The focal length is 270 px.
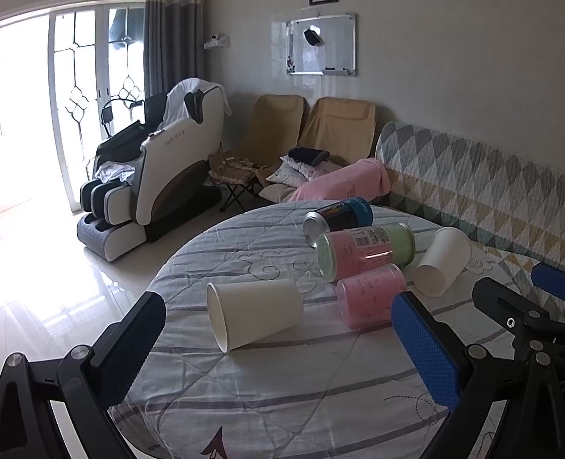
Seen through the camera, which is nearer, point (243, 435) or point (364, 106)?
point (243, 435)

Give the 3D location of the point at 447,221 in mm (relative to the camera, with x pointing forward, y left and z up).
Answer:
(1188, -823, 31)

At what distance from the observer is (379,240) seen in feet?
1.14

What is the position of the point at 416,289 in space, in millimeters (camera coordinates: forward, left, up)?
(339, -185, -84)

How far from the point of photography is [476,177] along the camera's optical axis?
1064 millimetres

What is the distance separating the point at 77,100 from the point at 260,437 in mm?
2808

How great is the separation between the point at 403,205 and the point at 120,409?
4.703 feet

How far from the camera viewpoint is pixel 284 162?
5.331 ft

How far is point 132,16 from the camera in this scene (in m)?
1.78

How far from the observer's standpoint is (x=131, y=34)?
6.184 ft

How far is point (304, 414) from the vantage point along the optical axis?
0.652 feet

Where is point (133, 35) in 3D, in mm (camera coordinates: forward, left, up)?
(1895, 1482, 1912)

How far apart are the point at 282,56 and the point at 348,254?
6.630 ft

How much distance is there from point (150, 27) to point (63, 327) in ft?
8.25

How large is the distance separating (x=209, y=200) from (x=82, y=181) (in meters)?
1.37

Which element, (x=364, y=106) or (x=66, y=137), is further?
(x=66, y=137)

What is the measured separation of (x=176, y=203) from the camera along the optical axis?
1.78 meters

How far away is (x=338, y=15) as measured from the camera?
4.497ft

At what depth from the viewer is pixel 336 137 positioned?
5.434 feet

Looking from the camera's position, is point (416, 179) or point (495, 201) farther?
point (416, 179)

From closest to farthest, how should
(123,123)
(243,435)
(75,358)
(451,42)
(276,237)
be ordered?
(75,358), (243,435), (276,237), (451,42), (123,123)

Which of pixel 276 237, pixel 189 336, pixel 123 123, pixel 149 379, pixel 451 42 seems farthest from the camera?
pixel 123 123

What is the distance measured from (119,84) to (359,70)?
86.46 inches
